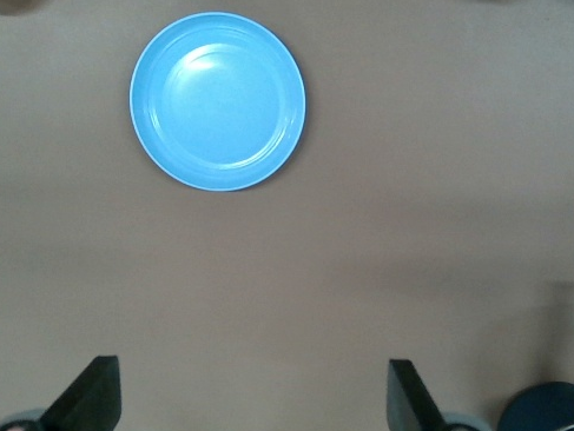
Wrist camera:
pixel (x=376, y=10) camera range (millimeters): 505
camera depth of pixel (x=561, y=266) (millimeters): 581
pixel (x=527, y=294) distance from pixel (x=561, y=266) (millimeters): 55
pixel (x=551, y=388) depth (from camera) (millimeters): 615
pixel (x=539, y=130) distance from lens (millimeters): 537
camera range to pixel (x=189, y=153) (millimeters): 541
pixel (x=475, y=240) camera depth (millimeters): 573
